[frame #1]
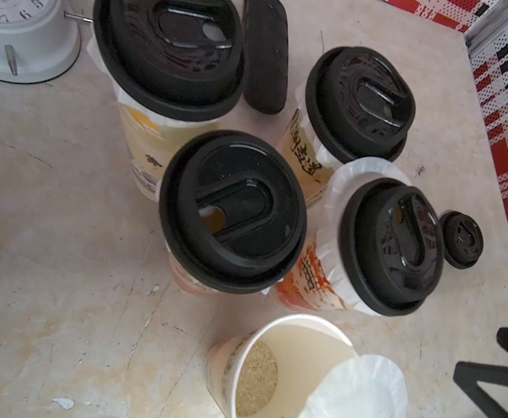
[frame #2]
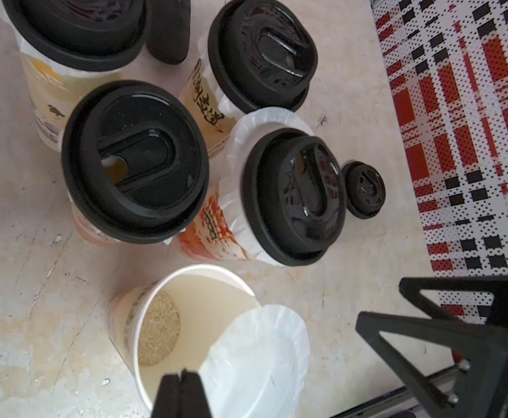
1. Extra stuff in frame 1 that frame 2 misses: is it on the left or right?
left
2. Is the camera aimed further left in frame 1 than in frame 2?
yes
